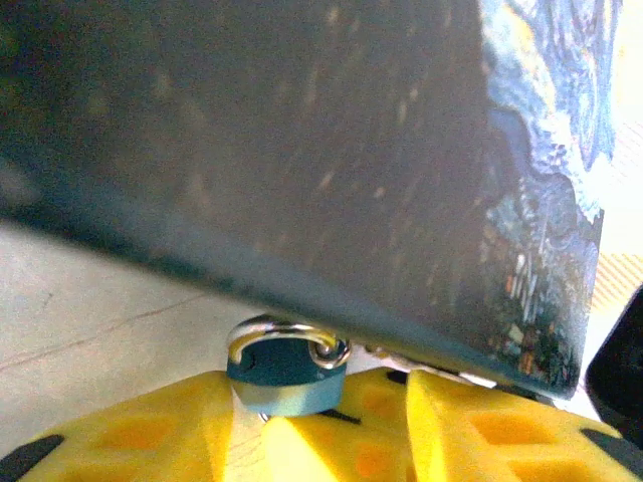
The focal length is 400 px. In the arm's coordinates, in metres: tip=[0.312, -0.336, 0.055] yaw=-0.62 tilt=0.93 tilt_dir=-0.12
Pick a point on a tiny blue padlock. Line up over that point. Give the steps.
Tiny blue padlock: at (286, 367)
Spot straight below the gripper: (319, 391)
Gap right in the picture ≈ -0.012 m
Gap up in the picture ≈ 0.010 m
Picture right, in the arm's axes = (cos(yaw), sin(yaw)) = (cos(-0.62), sin(-0.62)) = (0.814, -0.581)
Picture up, in the arm's axes = (-sin(yaw), cos(yaw)) = (0.581, 0.814)
Move = gap right · picture right + gap up · picture up = -0.012 · (0.814, -0.581) + 0.010 · (0.581, 0.814) = (-0.004, 0.015) m
New position = tip + move = (0.312, -0.336) + (-0.004, 0.015) = (0.308, -0.321) m
Distance to move = √((-0.004)² + 0.015²) = 0.016 m
Lined up already (within 0.02 m)? 0.016 < 0.02, so yes
